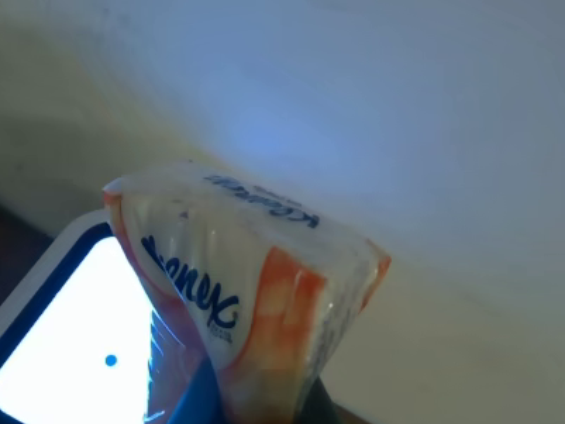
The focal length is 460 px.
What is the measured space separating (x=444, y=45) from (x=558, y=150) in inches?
2.19

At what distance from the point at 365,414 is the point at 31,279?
0.707ft

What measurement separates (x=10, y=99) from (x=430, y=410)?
279mm

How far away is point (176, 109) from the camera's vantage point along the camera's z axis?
190 mm

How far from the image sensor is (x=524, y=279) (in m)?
0.200

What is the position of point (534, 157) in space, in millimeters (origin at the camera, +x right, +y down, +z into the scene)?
(90, -20, 169)

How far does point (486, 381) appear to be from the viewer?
243 mm

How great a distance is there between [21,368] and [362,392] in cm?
19.2

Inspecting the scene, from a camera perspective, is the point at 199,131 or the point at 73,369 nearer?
the point at 73,369

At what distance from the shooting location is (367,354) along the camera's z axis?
0.253 metres

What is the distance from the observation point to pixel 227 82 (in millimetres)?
178

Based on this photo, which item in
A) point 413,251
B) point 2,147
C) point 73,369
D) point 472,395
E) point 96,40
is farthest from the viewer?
point 472,395

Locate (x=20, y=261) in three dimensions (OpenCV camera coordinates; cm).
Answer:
(-14.9, 2.8, 24.9)

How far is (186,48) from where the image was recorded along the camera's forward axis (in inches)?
6.81

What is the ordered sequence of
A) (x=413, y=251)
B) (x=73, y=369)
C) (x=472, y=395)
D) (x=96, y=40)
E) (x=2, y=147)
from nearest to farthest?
(x=73, y=369) < (x=96, y=40) < (x=413, y=251) < (x=2, y=147) < (x=472, y=395)

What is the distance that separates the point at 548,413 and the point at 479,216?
134 millimetres

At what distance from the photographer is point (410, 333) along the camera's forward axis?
0.771ft

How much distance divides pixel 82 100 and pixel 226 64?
71 millimetres

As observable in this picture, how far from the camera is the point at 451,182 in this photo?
0.595ft

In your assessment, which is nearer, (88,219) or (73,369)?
(73,369)

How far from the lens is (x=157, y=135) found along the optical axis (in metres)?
0.200

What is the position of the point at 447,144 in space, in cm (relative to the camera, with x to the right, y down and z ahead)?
(6.1, -2.5, 17.3)

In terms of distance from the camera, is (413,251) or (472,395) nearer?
(413,251)
